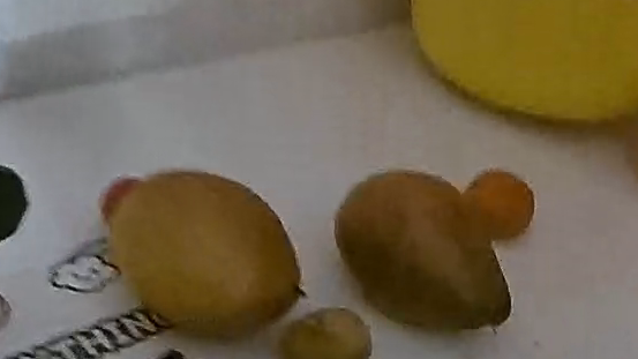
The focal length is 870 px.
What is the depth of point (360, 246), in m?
0.318
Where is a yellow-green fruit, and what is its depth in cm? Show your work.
Location: (195, 244)
Edge pixels: (149, 178), (260, 327)
Span in the image = √((260 − 149)² + (327 − 178)²) = 186 px
Physical span ≈ 6.3 cm
Depth = focal length × physical span ÷ span in the image = 870 × 6.3 ÷ 186 = 29.5 cm
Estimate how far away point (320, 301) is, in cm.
32.9
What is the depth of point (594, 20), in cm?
40.7
